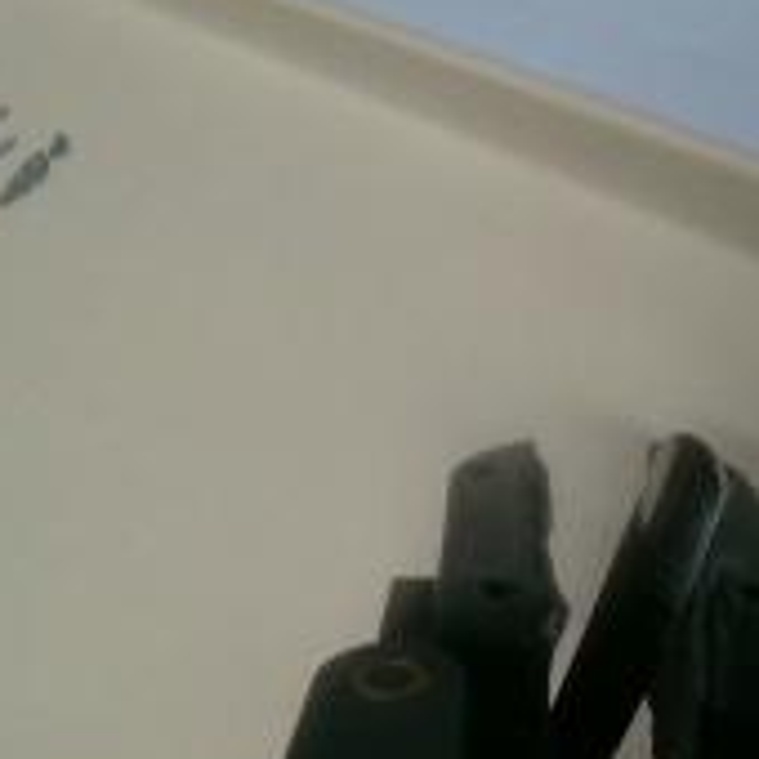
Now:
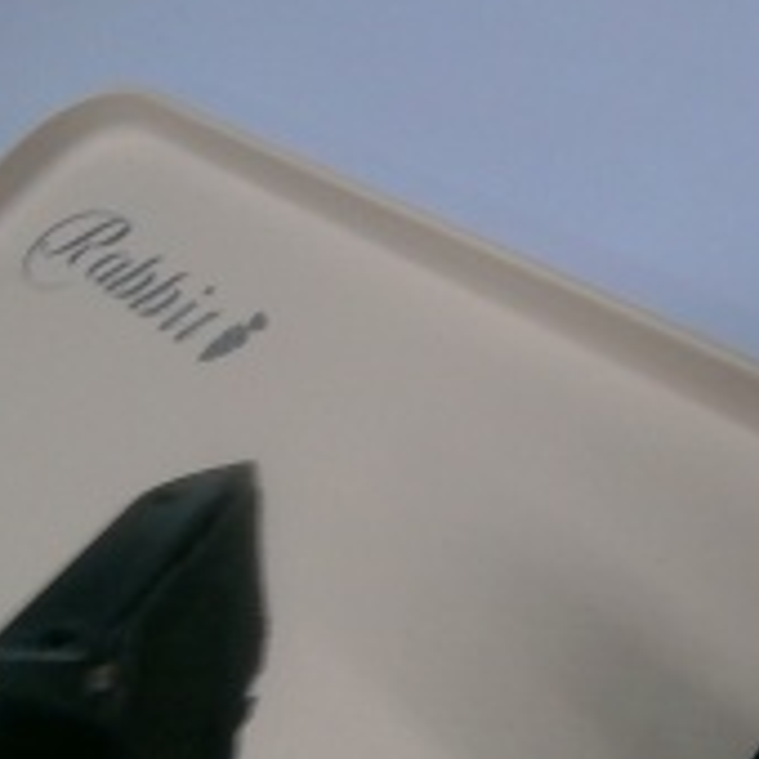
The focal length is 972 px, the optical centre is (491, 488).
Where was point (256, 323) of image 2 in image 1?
[57, 148]
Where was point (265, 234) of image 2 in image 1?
[59, 27]
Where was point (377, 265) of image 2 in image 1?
[189, 49]
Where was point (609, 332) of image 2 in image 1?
[467, 103]
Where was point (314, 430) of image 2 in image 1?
[134, 280]
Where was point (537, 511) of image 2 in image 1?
[396, 357]
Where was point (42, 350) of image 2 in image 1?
out of view
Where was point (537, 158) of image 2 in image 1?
out of view
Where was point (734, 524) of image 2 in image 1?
[639, 351]
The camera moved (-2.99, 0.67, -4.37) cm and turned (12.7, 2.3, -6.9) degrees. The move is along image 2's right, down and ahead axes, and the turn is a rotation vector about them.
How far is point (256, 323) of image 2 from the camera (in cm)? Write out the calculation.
Same point in image 1: (57, 148)
Lens distortion: small
Without the rotation = (57, 148) rotated by (-12.7, -2.3, 6.9) degrees = (65, 323)
Parallax in x = 65 - 256 = -191 px
Pixels from centre = 65 - 491 = -426 px
Depth = (focal length * move right - pixels from centre * move ahead) / parallax = (972 * (-2.99) - (-426) * (-4.37)) / (-191) = (-2906.28 - 1861.62) / (-191) = -4767.9 / (-191) = 25.0 cm
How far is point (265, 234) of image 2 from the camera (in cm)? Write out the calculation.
Same point in image 1: (59, 27)
Lens distortion: small
Without the rotation = (59, 27) rotated by (-12.7, -2.3, 6.9) degrees = (91, 217)
Parallax in x = 91 - 265 = -174 px
Pixels from centre = 91 - 491 = -400 px
Depth = (focal length * move right - pixels from centre * move ahead) / parallax = (972 * (-2.99) - (-400) * (-4.37)) / (-174) = (-2906.28 - 1748) / (-174) = -4654.28 / (-174) = 26.7 cm
